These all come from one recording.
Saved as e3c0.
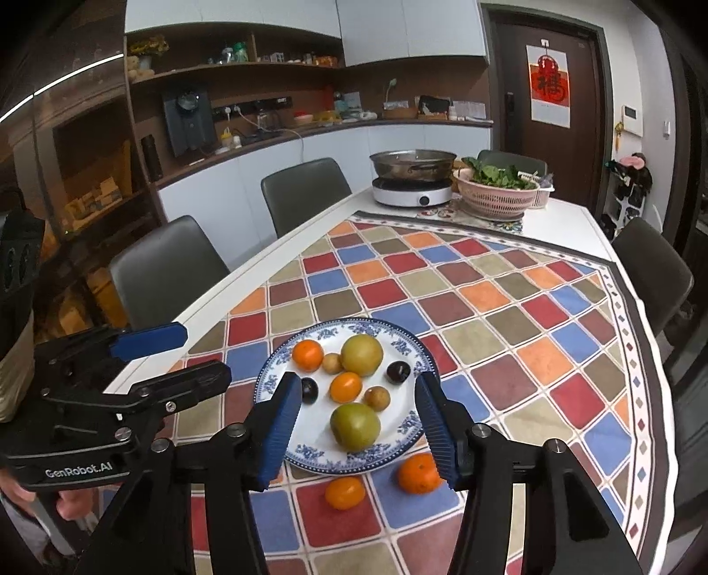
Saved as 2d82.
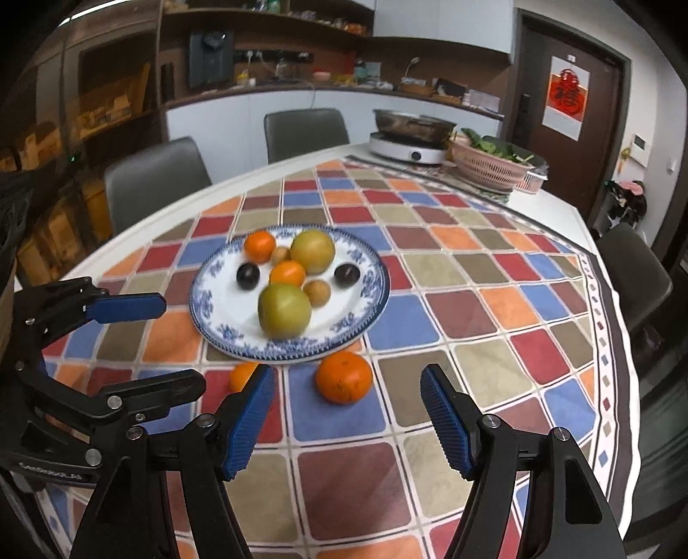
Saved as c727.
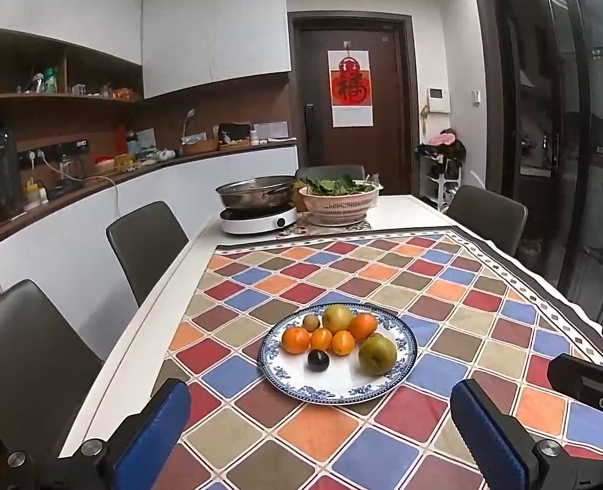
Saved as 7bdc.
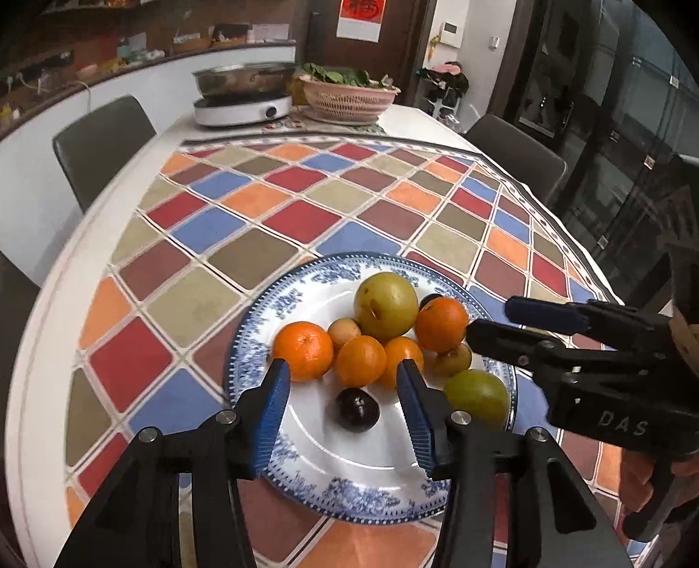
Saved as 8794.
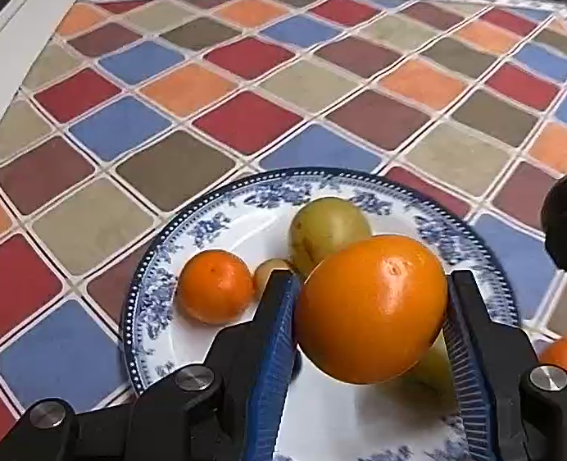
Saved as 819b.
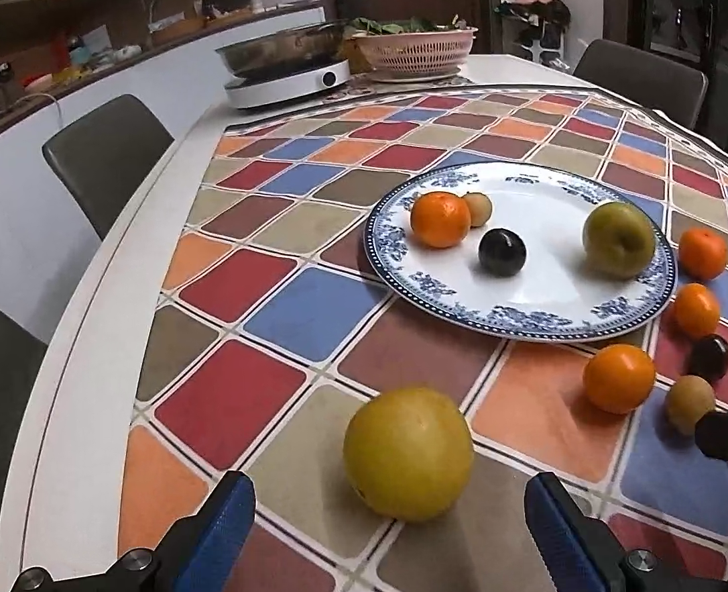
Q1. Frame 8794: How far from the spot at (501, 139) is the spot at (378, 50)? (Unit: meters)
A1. 0.171 m

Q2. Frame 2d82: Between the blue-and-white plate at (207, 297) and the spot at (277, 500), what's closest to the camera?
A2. the spot at (277, 500)

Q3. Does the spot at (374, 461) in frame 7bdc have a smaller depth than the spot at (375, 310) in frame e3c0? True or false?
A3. true

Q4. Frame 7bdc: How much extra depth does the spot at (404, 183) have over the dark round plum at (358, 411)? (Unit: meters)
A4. 0.253 m

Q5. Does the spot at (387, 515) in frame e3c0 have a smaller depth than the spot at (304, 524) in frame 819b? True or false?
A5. false

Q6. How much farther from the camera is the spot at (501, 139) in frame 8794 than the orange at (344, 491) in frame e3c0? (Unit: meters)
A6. 0.194 m

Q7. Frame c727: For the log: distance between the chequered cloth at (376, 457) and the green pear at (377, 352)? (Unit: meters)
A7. 0.130 m

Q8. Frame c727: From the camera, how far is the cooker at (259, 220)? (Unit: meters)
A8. 0.930 m

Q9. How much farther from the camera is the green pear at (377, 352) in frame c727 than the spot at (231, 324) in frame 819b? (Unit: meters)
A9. 0.103 m

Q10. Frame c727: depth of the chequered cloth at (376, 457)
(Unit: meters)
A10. 0.258 m

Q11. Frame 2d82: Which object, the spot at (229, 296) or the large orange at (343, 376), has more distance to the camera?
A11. the spot at (229, 296)

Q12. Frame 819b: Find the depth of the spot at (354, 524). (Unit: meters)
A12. 0.148 m

